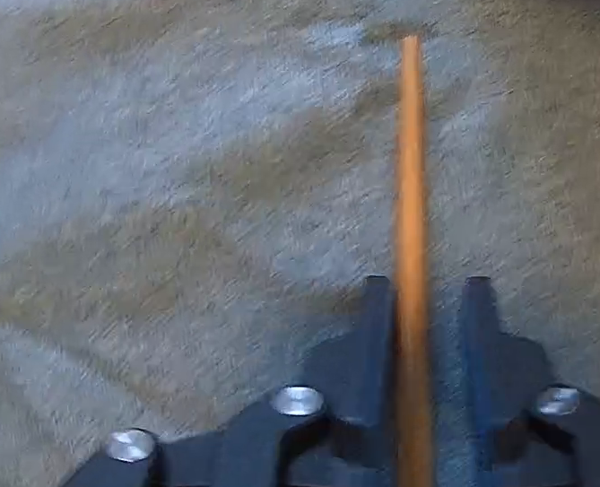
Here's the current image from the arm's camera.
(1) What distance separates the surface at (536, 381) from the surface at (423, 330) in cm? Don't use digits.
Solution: Five centimetres
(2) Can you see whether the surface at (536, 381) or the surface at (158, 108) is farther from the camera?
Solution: The surface at (158, 108)
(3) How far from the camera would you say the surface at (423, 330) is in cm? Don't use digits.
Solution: Thirteen centimetres
